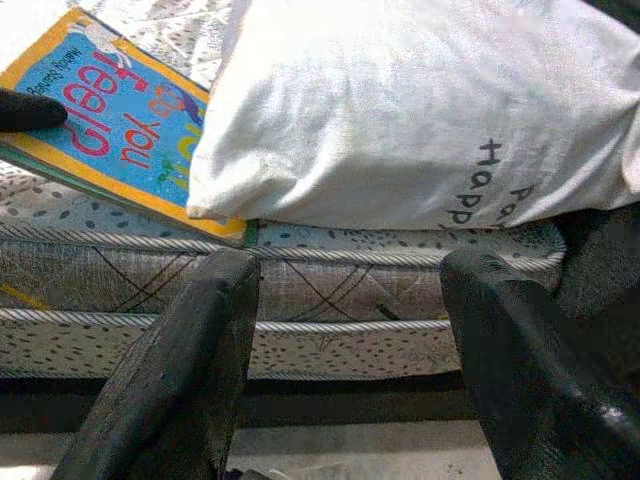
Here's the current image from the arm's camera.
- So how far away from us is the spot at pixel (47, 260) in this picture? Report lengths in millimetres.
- The depth is 291 millimetres.
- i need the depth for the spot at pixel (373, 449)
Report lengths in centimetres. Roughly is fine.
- Somewhere near 63 centimetres.
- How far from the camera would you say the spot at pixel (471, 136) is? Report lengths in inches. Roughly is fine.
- 11 inches.
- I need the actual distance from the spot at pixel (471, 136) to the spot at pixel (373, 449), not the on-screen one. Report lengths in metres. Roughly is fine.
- Roughly 0.54 metres.
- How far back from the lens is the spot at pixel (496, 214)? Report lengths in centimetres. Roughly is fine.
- About 31 centimetres from the camera.
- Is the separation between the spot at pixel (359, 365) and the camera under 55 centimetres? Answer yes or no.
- yes
